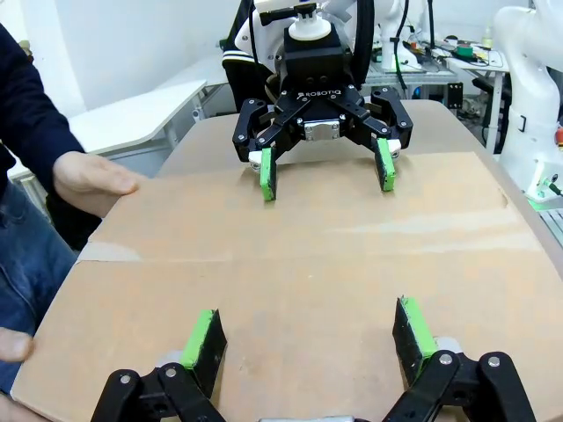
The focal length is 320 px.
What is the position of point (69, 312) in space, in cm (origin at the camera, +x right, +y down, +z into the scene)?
(-14.0, 6.5, 18.0)

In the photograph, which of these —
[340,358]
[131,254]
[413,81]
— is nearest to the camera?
[340,358]

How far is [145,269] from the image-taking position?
8.32 inches

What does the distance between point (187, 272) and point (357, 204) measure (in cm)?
14.0

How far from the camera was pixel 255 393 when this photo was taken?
131mm

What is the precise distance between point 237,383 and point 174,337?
0.156ft

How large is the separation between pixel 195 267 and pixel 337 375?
118mm

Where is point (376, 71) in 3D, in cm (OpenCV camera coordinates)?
(45.4, -65.3, 127.5)

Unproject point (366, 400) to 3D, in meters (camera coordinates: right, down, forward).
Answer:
(0.041, 0.081, 0.121)

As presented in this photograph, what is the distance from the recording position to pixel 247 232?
23.5cm

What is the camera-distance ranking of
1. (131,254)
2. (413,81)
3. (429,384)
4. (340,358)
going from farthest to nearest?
(413,81) → (131,254) → (340,358) → (429,384)

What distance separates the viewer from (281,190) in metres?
0.282

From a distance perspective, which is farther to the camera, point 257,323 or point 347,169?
point 347,169

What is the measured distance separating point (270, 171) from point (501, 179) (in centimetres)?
40.5

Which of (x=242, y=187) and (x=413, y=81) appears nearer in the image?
(x=242, y=187)

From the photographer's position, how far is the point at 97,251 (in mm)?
232

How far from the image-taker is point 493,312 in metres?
0.147

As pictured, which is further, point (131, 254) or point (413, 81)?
point (413, 81)

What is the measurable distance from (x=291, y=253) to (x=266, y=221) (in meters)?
0.042

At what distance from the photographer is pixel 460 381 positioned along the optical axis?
82mm

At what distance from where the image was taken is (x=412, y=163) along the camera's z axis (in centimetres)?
28.9

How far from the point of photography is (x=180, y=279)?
0.202 m

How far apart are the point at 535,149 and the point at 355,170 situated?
1.473 feet
